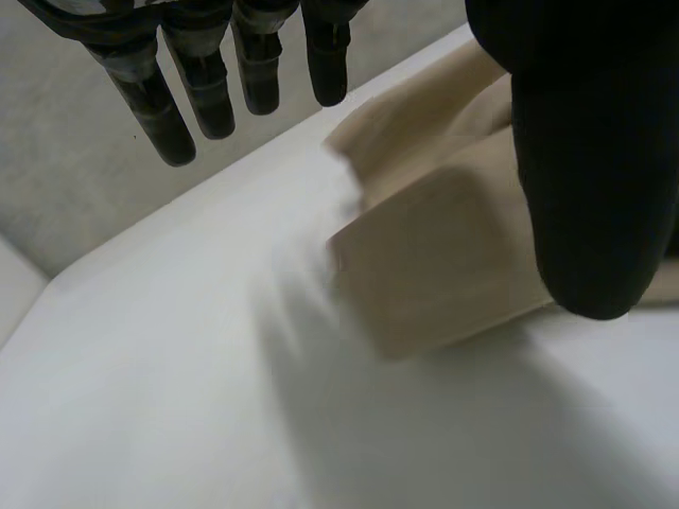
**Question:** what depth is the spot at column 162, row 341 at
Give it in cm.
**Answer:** That's 36.7 cm.

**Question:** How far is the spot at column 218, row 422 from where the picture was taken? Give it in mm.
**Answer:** About 271 mm.

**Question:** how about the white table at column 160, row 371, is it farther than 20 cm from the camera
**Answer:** yes

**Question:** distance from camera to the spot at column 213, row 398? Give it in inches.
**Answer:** The depth is 11.4 in.

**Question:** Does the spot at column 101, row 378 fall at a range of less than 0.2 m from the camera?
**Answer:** no

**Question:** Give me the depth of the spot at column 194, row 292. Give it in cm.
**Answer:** I'd say 40.9 cm.

